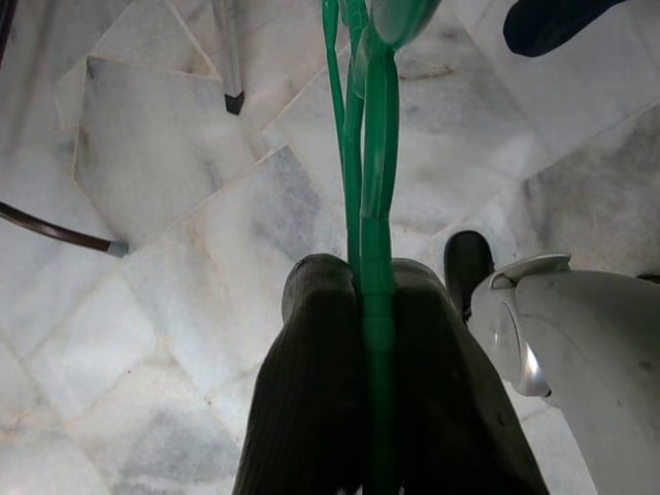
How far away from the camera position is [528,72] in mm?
606

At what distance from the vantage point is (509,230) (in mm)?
615

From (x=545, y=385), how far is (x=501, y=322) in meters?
0.06

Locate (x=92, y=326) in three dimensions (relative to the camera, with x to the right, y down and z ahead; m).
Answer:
(-0.415, 0.137, 0.723)

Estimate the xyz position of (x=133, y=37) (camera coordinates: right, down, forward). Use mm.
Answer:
(-327, -348, 687)

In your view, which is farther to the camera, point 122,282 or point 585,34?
point 122,282

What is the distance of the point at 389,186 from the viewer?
72 mm

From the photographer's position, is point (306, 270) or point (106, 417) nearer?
point (306, 270)

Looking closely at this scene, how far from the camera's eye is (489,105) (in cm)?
61.3

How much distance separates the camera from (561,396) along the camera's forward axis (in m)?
0.21

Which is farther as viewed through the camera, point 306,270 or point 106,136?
point 106,136

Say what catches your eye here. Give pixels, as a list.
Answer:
- green hanger [377, 206]

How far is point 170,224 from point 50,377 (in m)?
0.37

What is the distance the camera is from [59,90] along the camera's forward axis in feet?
2.34

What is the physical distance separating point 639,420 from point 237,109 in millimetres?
635

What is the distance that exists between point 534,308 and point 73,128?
76.3cm

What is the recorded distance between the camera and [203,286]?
0.69 metres

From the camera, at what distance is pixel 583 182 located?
60.1cm
